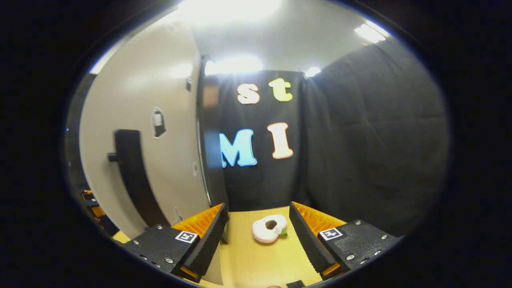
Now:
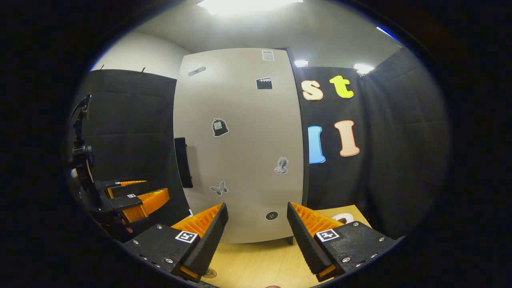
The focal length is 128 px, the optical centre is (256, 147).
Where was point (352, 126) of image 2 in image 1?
[285, 128]
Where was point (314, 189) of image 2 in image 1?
[248, 191]
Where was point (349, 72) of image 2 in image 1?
[293, 75]
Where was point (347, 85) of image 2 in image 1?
[288, 88]
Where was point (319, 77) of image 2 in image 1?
[259, 80]
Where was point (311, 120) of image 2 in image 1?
[242, 123]
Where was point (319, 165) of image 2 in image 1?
[251, 167]
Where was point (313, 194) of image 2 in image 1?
[247, 195]
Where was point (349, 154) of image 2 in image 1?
[282, 156]
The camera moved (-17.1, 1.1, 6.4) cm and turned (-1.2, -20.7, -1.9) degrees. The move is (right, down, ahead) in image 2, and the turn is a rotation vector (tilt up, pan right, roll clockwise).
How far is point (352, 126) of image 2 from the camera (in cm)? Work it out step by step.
Same point in image 1: (285, 128)
Lens distortion: too large to triangulate
Depth by eye ≈ 83.8 cm
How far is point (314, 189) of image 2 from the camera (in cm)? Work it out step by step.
Same point in image 1: (248, 191)
Lens distortion: too large to triangulate
Depth by eye ≈ 86.6 cm
